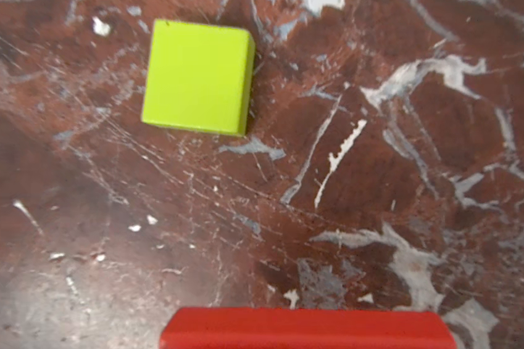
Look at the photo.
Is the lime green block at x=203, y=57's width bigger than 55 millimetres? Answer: No
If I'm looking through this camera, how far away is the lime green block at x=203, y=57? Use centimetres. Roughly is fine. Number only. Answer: 13
